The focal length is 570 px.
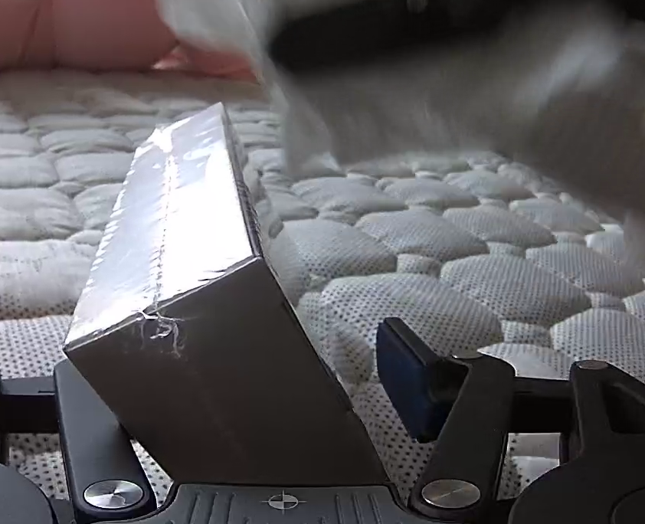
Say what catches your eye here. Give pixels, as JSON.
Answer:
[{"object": "film-wrapped grey box", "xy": [196, 250]}]

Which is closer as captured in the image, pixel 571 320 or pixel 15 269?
pixel 15 269

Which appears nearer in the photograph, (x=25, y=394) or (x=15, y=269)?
(x=25, y=394)

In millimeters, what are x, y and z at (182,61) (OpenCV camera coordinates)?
(-202, -289, 779)

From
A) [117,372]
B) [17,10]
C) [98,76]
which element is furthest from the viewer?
[98,76]

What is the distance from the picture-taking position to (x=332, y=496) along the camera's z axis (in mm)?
65

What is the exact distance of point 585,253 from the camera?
0.339m

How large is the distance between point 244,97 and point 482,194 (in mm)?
331

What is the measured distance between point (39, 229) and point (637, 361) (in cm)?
27.9

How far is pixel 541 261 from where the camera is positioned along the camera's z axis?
0.316 m

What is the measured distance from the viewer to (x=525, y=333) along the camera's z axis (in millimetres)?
236

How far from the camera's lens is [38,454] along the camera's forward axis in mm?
125

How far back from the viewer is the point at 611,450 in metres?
0.070

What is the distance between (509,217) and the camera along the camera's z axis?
0.384 m

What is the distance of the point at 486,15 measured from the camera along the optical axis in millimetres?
95

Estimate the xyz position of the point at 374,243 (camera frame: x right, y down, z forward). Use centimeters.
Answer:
(2.8, -1.0, 30.6)

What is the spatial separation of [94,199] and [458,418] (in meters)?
0.266

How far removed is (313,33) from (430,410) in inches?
2.99
